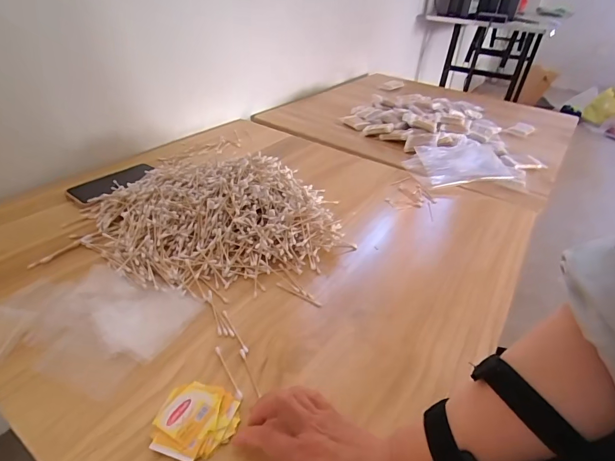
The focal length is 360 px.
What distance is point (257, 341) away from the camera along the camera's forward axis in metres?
0.431

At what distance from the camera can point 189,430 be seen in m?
0.332

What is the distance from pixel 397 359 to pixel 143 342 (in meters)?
0.292

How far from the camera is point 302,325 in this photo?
1.498 feet

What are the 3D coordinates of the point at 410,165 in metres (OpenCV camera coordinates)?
(0.245, -0.153, 0.863)

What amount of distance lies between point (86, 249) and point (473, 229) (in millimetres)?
655

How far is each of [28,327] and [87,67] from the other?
831 mm

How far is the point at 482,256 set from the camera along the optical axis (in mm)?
614

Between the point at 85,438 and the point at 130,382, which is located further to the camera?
the point at 130,382

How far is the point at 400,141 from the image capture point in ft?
3.213

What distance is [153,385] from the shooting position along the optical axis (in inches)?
14.95

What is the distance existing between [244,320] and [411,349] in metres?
0.206

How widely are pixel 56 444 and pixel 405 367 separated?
13.75 inches

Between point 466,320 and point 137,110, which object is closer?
point 466,320

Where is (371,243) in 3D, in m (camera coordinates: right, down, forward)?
(0.107, 0.021, 0.610)

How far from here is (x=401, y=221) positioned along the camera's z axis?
27.16 inches

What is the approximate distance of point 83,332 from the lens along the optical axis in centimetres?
42.6

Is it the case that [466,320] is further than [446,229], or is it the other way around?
[446,229]

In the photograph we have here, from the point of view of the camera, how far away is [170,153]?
865mm

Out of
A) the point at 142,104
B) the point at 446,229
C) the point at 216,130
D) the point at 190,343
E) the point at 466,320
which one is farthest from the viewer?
the point at 142,104

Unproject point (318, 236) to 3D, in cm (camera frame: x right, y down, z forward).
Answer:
(1.8, 1.0, 57.4)

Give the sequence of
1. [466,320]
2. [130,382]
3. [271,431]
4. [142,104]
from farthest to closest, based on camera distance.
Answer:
1. [142,104]
2. [466,320]
3. [130,382]
4. [271,431]

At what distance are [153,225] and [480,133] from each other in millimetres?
892
